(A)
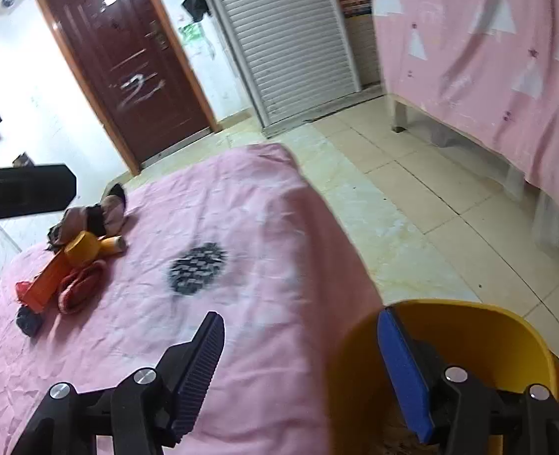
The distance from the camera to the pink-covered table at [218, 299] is 0.6ft.
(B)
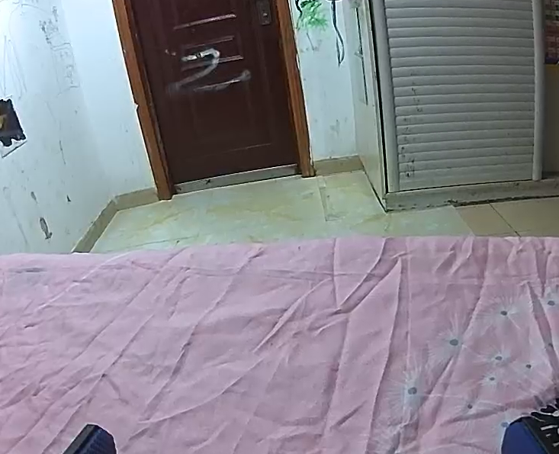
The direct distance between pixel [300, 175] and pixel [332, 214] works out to 1.9ft.
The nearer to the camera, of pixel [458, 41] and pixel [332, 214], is pixel [458, 41].
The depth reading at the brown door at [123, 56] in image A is 6.4ft.
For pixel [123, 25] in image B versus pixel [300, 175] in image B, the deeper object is pixel [300, 175] in image B.
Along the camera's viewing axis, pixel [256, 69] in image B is 8.0ft out.
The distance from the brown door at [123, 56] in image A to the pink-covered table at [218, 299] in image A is 8.5ft.
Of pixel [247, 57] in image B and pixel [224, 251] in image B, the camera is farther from pixel [247, 57] in image B.
